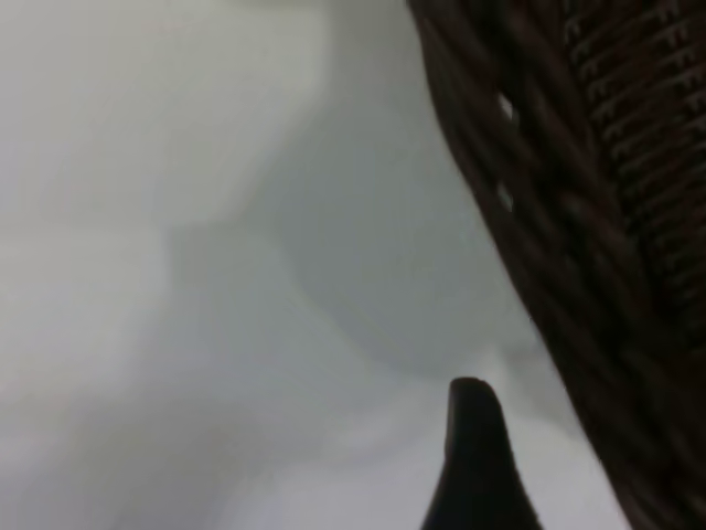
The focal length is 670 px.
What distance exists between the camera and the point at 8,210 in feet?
0.624

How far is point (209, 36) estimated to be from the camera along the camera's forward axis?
0.582ft

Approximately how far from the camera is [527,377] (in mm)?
214

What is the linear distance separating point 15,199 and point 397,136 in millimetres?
107

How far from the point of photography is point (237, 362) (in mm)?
208

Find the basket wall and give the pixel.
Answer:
[573, 255]

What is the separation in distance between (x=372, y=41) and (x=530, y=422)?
0.127 metres

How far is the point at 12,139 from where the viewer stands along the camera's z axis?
184mm

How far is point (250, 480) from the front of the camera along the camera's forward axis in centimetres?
22.2

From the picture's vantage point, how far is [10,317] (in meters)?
0.201

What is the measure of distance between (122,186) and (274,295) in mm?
52

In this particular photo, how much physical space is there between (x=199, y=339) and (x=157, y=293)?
0.062 feet

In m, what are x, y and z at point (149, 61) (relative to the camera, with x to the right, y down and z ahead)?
(-0.055, -0.056, 0.179)

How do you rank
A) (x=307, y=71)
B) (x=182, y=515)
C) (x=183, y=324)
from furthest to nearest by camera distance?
(x=182, y=515) > (x=183, y=324) > (x=307, y=71)

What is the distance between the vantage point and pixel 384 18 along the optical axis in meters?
0.177

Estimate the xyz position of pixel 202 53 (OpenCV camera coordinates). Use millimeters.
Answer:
(-41, -58, 179)

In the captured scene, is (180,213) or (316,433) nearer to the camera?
(180,213)

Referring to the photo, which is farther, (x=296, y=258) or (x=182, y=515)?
(x=182, y=515)
